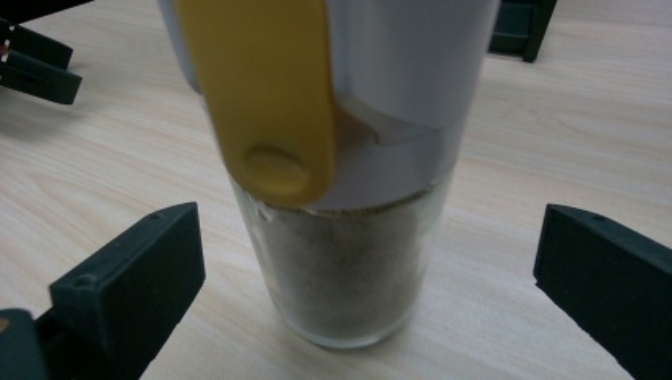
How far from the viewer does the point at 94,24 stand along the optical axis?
0.439 meters

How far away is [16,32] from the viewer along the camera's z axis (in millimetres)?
278

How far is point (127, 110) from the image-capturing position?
0.277 meters

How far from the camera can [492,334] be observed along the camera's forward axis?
124 millimetres

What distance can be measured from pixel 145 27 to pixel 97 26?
0.222ft

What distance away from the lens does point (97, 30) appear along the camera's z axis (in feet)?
1.374

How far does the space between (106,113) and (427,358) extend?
0.290 m

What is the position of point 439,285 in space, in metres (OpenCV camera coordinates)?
(0.042, 0.039, 0.140)

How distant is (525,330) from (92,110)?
33.0 cm

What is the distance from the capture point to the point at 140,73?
32.7 cm

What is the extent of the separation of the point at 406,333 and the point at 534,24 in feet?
0.841

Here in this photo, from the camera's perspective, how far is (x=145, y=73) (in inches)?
12.79

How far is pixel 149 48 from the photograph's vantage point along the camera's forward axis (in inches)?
14.64

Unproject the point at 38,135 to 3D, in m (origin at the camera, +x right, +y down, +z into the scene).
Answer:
(-0.218, -0.040, 0.251)

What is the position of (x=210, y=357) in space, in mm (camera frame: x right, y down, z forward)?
(-47, 62, 128)

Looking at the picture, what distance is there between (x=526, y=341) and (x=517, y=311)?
1.1 cm

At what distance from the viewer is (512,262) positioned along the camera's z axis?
0.477 ft
